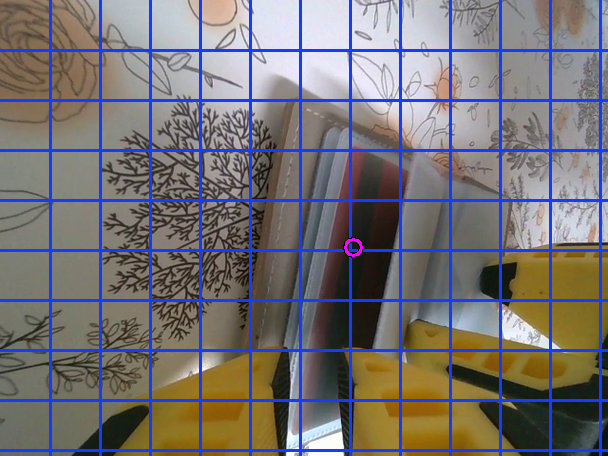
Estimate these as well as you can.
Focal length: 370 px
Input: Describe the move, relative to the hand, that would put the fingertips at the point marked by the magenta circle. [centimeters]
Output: Right by 1.2 cm; up by 1.6 cm; forward by 3.3 cm
